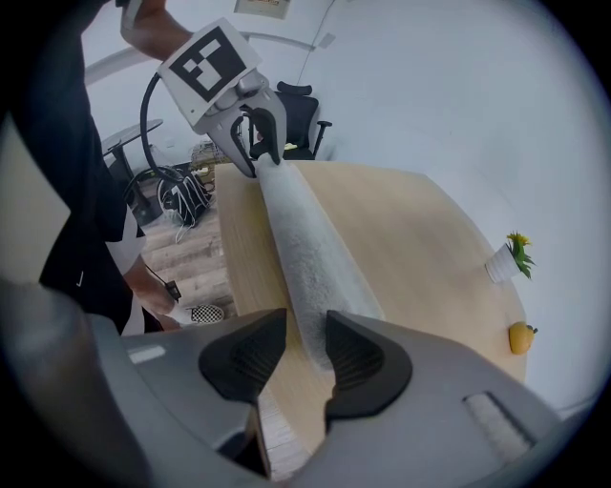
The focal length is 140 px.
Depth estimate for point [377, 197], please. A rough figure will do.
~29 centimetres

I'm checking: the towel at pixel [310, 256] further than 7 centimetres from the camera? (yes/no)
Yes

Please tell me whether point [279, 246] or point [369, 141] is farther from the camera.
Point [369, 141]

Can you tell how far point [269, 112] is from the camera? A rough figure will do.
~15 centimetres

Tell me the distance from the camera to point [417, 141]. A rough figure will do.
~62 centimetres

How far does point [272, 136] lie from the point of view of this shot? A rough figure will do.
~18 centimetres

Please tell me the depth of point [262, 113] as seen from the camera. A rough figure will do.
~15 centimetres

